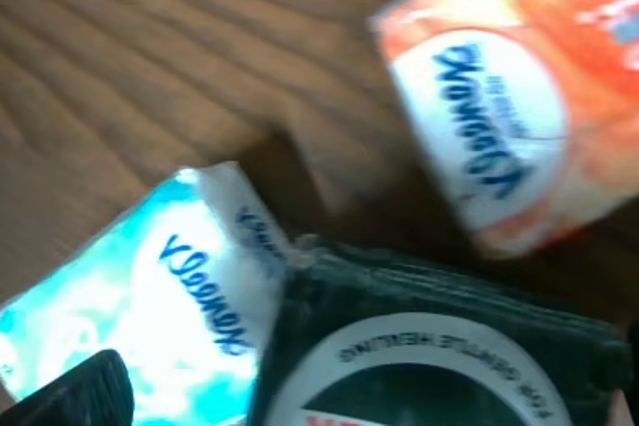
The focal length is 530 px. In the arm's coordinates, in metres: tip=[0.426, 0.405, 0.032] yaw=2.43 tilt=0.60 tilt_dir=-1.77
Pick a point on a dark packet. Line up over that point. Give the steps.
Dark packet: at (438, 382)
Where the gripper would land: (358, 384)
Offset right in the picture ≈ 0.017 m
Offset up in the picture ≈ 0.004 m
Picture right, in the arm's axes = (cos(yaw), sin(yaw)) = (cos(2.43), sin(2.43)) = (-0.757, 0.653)
Picture up, in the arm's axes = (-sin(yaw), cos(yaw)) = (-0.653, -0.757)
Move = offset right * picture right + offset up * picture up = 0.017 * (-0.757, 0.653) + 0.004 * (-0.653, -0.757) = (-0.015, 0.008) m
New position = tip + move = (0.426, 0.405) + (-0.015, 0.008) = (0.411, 0.413) m
Distance to move = sqrt((-0.015)^2 + 0.008^2) = 0.017 m
Lined up before the move (within 0.02 m)? 0.017 < 0.02, so yes
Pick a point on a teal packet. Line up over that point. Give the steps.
Teal packet: at (163, 293)
Where the gripper would land: (358, 384)
Offset right in the picture ≈ -0.045 m
Offset up in the picture ≈ 0.014 m
Picture right, in the arm's axes = (cos(yaw), sin(yaw)) = (cos(2.43), sin(2.43)) = (-0.757, 0.653)
Picture up, in the arm's axes = (-sin(yaw), cos(yaw)) = (-0.653, -0.757)
Move = offset right * picture right + offset up * picture up = -0.045 * (-0.757, 0.653) + 0.014 * (-0.653, -0.757) = (0.025, -0.040) m
New position = tip + move = (0.426, 0.405) + (0.025, -0.040) = (0.451, 0.365) m
Distance to move = sqrt(0.025^2 + (-0.040)^2) = 0.047 m
Lined up before the move (within 0.02 m)? 0.047 >= 0.02, so no
